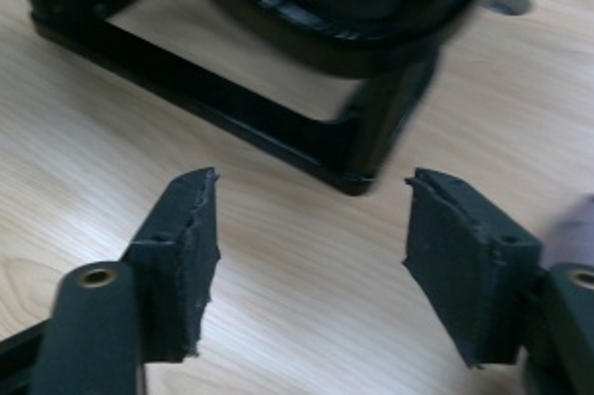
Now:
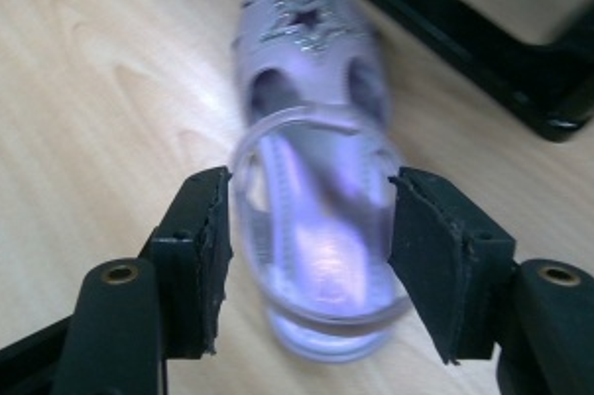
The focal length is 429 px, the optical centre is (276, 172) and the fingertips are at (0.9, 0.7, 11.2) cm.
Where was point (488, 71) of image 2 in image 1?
[291, 148]
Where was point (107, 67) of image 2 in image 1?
out of view
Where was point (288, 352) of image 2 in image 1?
out of view
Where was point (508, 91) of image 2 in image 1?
[312, 162]
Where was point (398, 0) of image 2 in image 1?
[205, 104]
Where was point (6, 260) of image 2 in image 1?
out of view
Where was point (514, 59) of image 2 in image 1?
[310, 135]
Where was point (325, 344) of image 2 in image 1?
out of view
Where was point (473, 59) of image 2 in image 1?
[278, 142]
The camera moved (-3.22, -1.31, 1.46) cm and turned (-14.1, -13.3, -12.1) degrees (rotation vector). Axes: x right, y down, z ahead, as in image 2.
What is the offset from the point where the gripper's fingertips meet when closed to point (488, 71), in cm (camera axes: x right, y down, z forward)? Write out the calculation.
Same point in image 1: (291, 148)
Lens distortion: small
Without the rotation = (291, 148) rotated by (14.1, 13.3, 12.1) degrees = (413, 51)
Parallax in x = 413 - 488 = -75 px
Pixels from centre = 413 - 276 = 137 px
Depth = (focal length * move right - pixels from centre * move ahead) / parallax = (429 * (-3.22) - 137 * 1.46) / (-75) = (-1381.38 - 200.02) / (-75) = -1581.4 / (-75) = 21.1 cm
Right of the camera = (x - centre x) * depth / focal length = (488 - 276) * 21.1 / 429 = 10.4 cm
Down from the camera = (y - centre y) * depth / focal length = (71 - 172) * 21.1 / 429 = -5.0 cm
From the fingertips = (right, down, depth) - fingertips = (10.4, -5.0, 21.1) - (0.9, 0.7, 11.2) = (9.5, -5.7, 9.9) cm
Would closing now pinch that exact spot? no
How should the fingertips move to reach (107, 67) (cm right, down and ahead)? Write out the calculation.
Same point in image 1: out of view, so can't triangulate
Depth ~ 23.3 cm
Right of the camera = (x - centre x) * depth / focal length = (107 - 276) * 23.3 / 429 = -9.2 cm
Down from the camera = (y - centre y) * depth / focal length = (67 - 172) * 23.3 / 429 = -5.7 cm
From the fingertips = (right, down, depth) - fingertips = (-9.2, -5.7, 23.3) - (0.9, 0.7, 11.2) = (-10.1, -6.4, 12.1) cm
Would closing now pinch that exact spot? no
